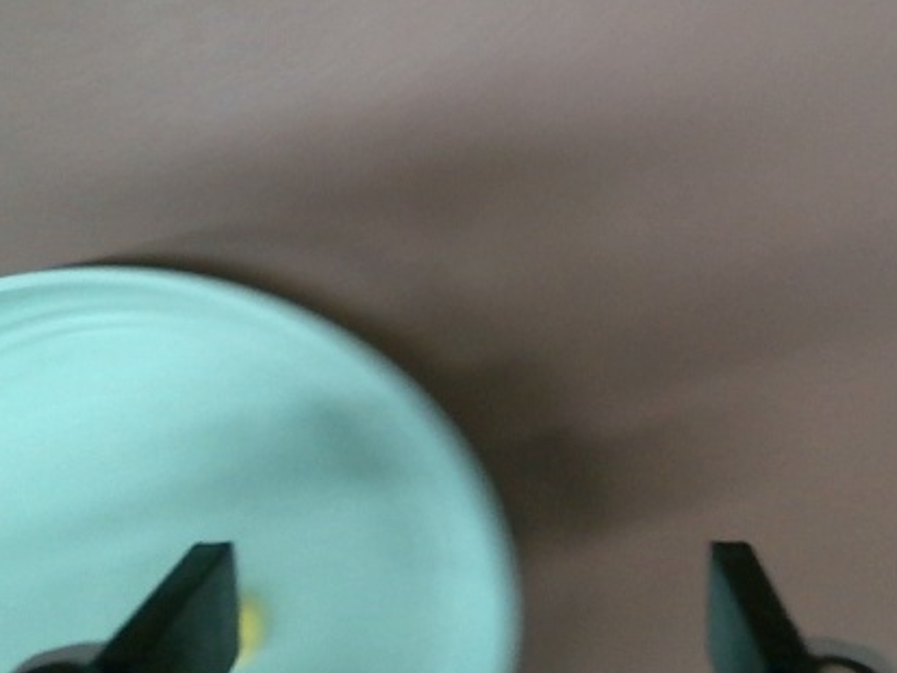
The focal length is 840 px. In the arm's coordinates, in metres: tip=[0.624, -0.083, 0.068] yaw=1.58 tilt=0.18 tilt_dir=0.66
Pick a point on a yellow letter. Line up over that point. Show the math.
Yellow letter: pixel (255, 628)
Where the gripper would land: (461, 406)
Gap right in the image ≈ -0.060 m
Gap up in the image ≈ -0.055 m
Image right, in the arm's axes = (cos(yaw), sin(yaw)) = (cos(1.58), sin(1.58)) = (-0.009, 1.000)
Image up, in the arm's axes = (-sin(yaw), cos(yaw)) = (-1.000, -0.009)
Move = gap right * image right + gap up * image up = -0.060 * (-0.009, 1.000) + (-0.055) * (-1.000, -0.009) = (0.056, -0.060) m
Goal = tip + move = (0.624, -0.083) + (0.056, -0.060) = (0.680, -0.143) m
Length of the move = sqrt(0.056^2 + (-0.060)^2) = 0.082 m
Lined up before the move (within 0.02 m)? 0.082 >= 0.02, so no
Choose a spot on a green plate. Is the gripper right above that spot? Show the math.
Green plate: pixel (87, 430)
Where the gripper would land: (461, 406)
Gap right in the image ≈ -0.096 m
Gap up in the image ≈ 0.005 m (measured parallel to the ground, though from here the point appears below the landing spot)
Image right, in the arm's axes = (cos(yaw), sin(yaw)) = (cos(1.58), sin(1.58)) = (-0.009, 1.000)
Image up, in the arm's axes = (-sin(yaw), cos(yaw)) = (-1.000, -0.009)
Move = gap right * image right + gap up * image up = -0.096 * (-0.009, 1.000) + 0.005 * (-1.000, -0.009) = (-0.004, -0.096) m
Goal = tip + move = (0.624, -0.083) + (-0.004, -0.096) = (0.620, -0.179) m
Length of the move = sqrt((-0.004)^2 + (-0.096)^2) = 0.096 m
Lined up (within 0.02 m)? 0.096 >= 0.02, so no
